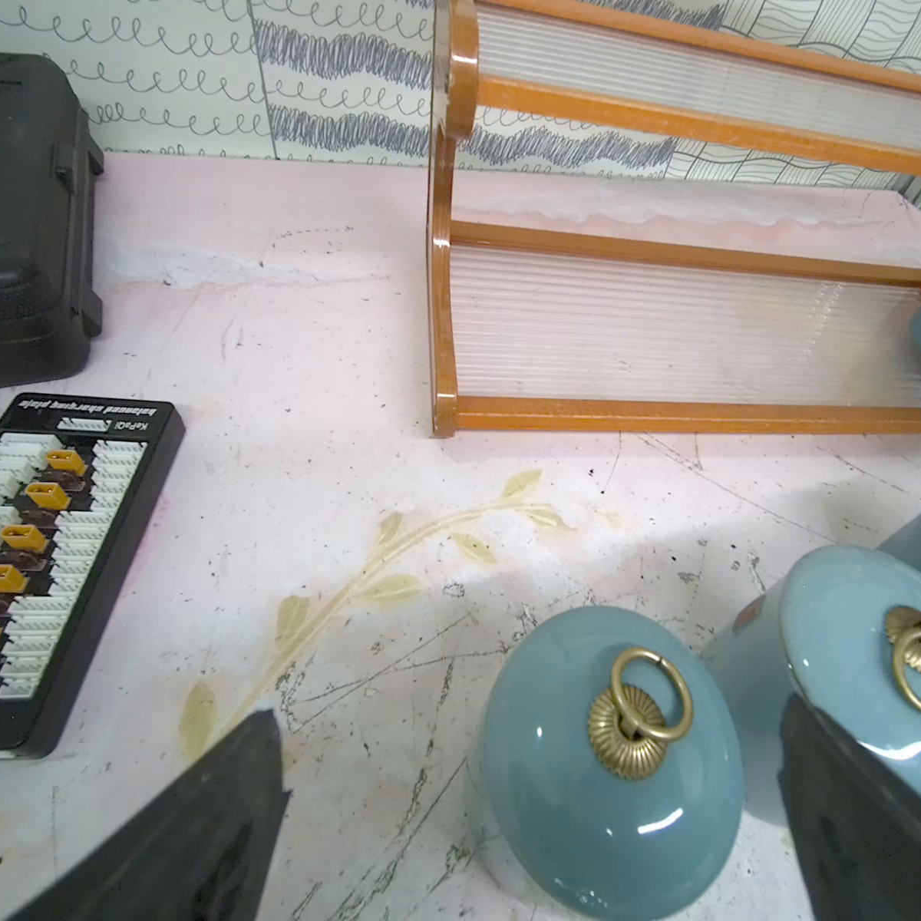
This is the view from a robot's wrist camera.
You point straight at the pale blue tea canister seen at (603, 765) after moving 0.017 m to the right and 0.039 m down.
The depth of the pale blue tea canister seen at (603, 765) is 0.132 m.
